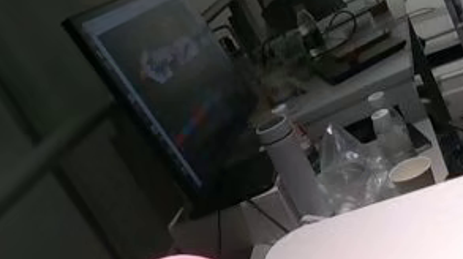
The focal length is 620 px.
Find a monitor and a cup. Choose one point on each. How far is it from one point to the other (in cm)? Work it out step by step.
Monitor: at (150, 48), depth ≈ 117.1 cm
Cup: at (414, 174), depth ≈ 101.4 cm
Difference across the image ≈ 51.5 cm
Depth difference = 117.1 − 101.4 = 15.7 cm
Distance = √(difference across the image² + depth difference²) = √(51.5² + 15.7²) = 53.8 cm
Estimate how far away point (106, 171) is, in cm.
159.4
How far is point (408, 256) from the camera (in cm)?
65.4
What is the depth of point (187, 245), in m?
1.335
